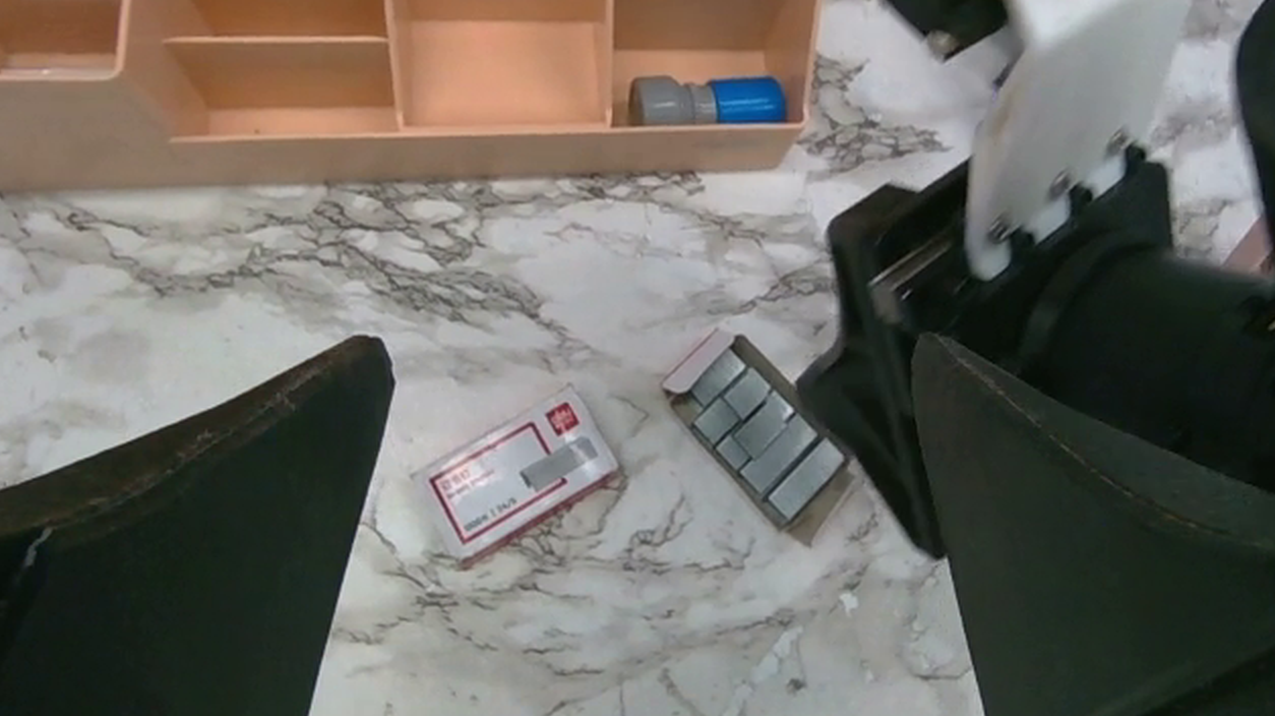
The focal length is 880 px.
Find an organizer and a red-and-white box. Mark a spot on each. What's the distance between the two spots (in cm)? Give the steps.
Organizer: at (206, 21), depth ~ 34.9 cm
Red-and-white box: at (535, 462), depth ~ 32.7 cm
Gap across the image ~ 21.8 cm
Depth gap = 34.9 - 32.7 = 2.2 cm
Total distance = sqrt(gap across the image**2 + depth gap**2) = sqrt(21.8**2 + 2.2**2) = 21.9 cm
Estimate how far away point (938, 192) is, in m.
0.186
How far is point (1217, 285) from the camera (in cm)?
16.8
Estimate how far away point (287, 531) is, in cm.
11.0
